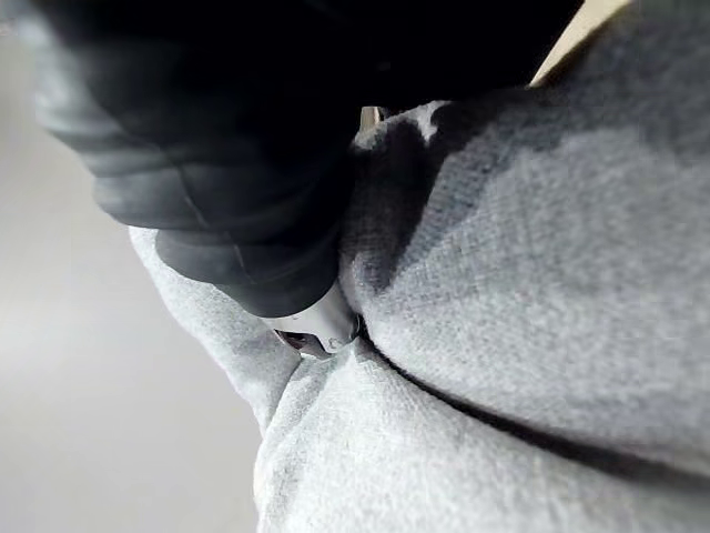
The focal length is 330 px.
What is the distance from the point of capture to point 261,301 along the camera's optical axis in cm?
7.4

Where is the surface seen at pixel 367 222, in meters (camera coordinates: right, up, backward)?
(0.004, 0.011, -0.065)

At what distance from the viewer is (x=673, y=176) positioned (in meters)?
0.036

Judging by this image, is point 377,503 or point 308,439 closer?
point 377,503

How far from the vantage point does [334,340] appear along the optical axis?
9.5 cm

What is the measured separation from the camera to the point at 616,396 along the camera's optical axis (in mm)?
44

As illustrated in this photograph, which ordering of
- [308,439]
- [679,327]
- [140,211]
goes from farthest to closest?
[308,439]
[140,211]
[679,327]

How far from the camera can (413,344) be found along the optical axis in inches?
2.64

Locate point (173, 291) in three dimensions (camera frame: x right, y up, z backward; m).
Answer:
(-0.057, -0.004, -0.110)

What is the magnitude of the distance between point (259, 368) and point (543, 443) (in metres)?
0.098

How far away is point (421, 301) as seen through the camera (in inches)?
2.50

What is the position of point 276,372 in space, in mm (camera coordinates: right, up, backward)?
(-27, -35, -127)

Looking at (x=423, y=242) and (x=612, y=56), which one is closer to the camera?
(x=612, y=56)

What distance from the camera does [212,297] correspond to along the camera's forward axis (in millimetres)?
111

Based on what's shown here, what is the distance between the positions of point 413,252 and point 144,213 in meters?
0.050

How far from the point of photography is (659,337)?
39 millimetres

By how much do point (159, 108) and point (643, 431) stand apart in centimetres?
7.0

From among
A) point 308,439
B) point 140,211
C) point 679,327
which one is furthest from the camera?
point 308,439

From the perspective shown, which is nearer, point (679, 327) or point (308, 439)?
point (679, 327)

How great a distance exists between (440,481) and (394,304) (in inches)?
1.35

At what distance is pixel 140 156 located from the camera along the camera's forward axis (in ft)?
0.149

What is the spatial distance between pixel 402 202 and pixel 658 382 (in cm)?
4.5

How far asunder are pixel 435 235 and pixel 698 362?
0.036m
